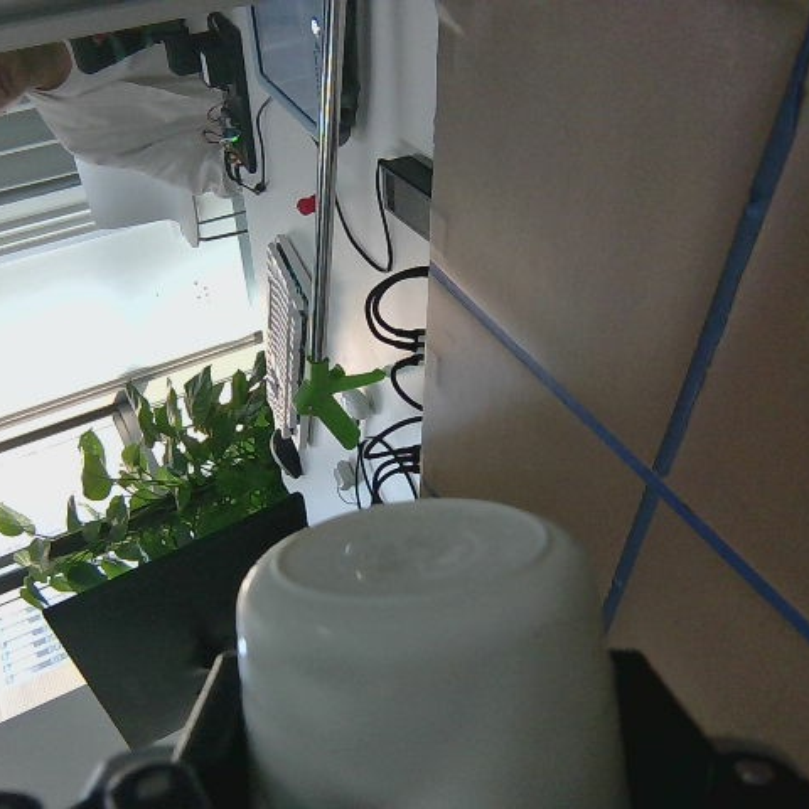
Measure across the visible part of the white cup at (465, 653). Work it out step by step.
Real span: about 5.6 cm
Edges: (240, 653), (605, 653)
Span in the image = 605 - 240 = 365 px
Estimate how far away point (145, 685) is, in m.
1.054
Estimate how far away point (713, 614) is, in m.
0.423
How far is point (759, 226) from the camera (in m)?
0.314
